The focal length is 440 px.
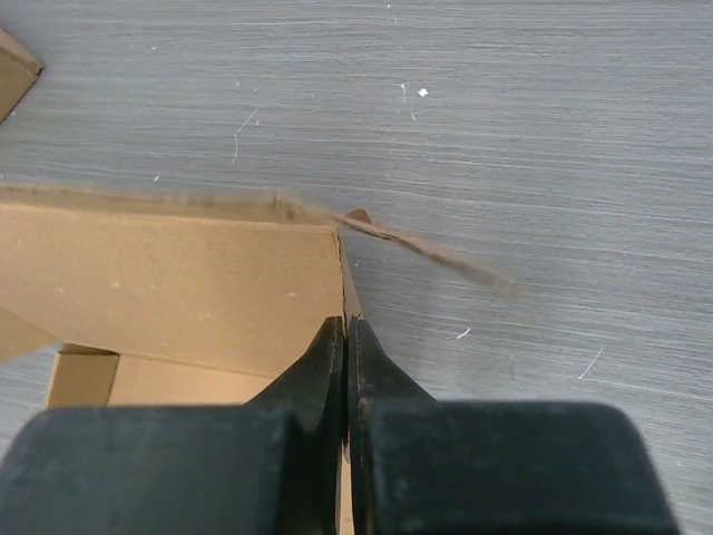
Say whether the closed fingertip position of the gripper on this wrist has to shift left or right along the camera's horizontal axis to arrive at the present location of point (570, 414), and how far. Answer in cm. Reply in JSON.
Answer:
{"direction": "right", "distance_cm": 1.9}

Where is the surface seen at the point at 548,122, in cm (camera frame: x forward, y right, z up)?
(35.5, 16.2, 12.3)

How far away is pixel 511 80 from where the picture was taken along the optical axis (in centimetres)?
36.7

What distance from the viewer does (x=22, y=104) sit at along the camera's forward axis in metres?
0.468

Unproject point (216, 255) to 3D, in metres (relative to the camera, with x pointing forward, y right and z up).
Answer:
(0.167, -0.051, 0.006)

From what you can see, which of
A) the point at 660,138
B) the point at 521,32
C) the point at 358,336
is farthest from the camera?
the point at 521,32

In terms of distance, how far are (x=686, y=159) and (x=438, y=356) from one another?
24.1 cm

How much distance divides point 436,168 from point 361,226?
0.079m

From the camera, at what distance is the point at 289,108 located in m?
0.404

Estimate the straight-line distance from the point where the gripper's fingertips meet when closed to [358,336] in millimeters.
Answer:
28

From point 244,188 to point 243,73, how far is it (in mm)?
119

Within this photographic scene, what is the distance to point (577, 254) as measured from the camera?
333 mm

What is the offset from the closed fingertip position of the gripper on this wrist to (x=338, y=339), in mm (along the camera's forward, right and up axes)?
(-28, -1, -1)

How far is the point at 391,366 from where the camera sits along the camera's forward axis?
10.0cm

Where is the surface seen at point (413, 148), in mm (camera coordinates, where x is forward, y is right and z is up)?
(373, 54, 106)

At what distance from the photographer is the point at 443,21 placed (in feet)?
1.277

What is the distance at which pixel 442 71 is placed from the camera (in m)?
0.381

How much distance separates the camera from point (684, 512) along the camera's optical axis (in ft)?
0.955

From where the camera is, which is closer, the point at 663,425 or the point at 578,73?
the point at 663,425

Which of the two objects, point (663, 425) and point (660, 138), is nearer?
point (663, 425)

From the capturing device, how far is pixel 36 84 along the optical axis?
0.470 meters

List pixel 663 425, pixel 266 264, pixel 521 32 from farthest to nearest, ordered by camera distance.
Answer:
pixel 521 32, pixel 663 425, pixel 266 264

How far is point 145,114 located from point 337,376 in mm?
436

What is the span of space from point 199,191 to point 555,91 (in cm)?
32.2

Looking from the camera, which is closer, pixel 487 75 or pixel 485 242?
pixel 485 242

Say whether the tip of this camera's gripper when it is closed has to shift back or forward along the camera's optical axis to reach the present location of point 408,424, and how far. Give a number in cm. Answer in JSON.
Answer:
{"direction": "back", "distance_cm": 11.6}

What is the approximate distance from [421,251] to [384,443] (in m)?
0.328
